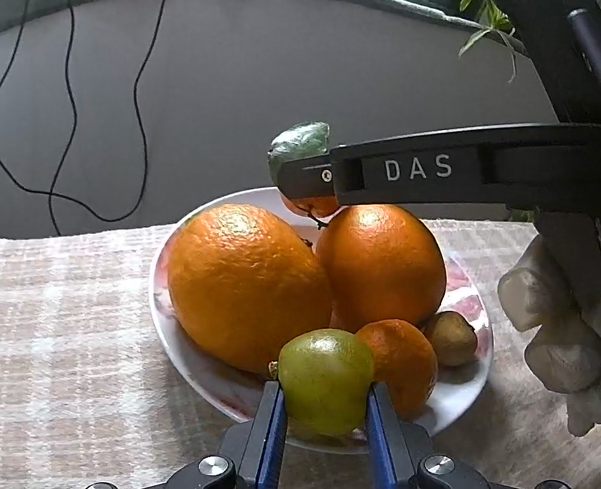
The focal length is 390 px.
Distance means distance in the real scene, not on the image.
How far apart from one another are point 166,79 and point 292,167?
14.17 inches

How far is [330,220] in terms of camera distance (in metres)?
0.200

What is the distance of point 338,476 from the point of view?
0.142 m

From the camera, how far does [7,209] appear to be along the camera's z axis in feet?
1.399

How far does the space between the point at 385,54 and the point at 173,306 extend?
0.509 m

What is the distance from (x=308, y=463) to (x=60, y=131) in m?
0.470

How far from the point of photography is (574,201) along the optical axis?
3.00 inches

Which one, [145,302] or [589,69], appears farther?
[145,302]

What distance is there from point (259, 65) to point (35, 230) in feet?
1.263

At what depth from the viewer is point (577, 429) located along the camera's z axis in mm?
119

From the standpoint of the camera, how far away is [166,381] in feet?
0.542

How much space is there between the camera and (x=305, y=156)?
0.174m

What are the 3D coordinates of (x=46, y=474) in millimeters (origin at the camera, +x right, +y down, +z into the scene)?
(-109, 90, 113)

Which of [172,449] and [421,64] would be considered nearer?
[172,449]

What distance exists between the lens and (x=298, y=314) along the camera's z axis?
139 mm

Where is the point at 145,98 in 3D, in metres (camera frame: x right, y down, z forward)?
(-0.198, -0.191, 0.441)

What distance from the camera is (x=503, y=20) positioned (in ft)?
1.283

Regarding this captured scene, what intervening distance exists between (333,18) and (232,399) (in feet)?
1.623

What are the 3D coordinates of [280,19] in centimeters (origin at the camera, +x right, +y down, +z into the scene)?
(-3.1, -29.4, 43.8)

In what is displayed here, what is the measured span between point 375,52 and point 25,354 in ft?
1.784

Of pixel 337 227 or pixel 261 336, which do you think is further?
pixel 337 227

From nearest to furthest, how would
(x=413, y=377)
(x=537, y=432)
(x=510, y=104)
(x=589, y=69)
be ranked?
(x=589, y=69) < (x=413, y=377) < (x=537, y=432) < (x=510, y=104)

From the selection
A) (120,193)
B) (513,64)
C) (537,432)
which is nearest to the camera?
(537,432)
